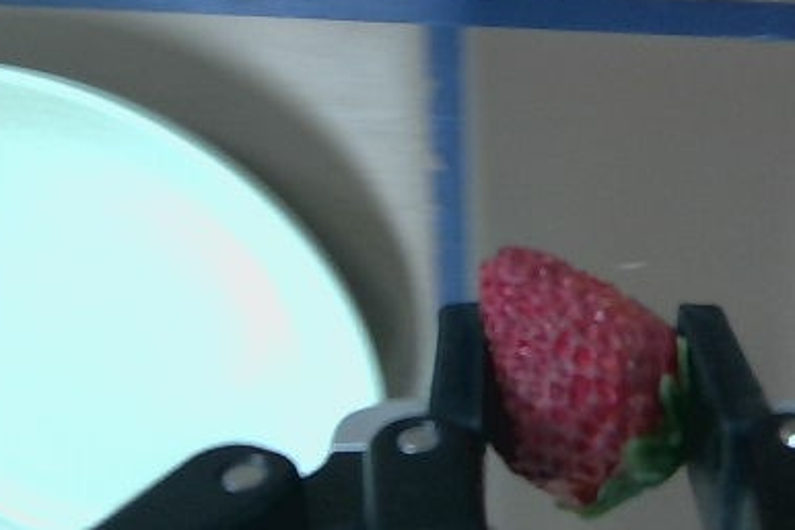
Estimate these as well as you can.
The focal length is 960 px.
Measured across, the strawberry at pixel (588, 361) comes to 2.7 centimeters.
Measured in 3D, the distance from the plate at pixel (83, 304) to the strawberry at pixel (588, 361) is 20.1 centimeters.
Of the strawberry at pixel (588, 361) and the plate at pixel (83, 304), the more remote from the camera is the plate.
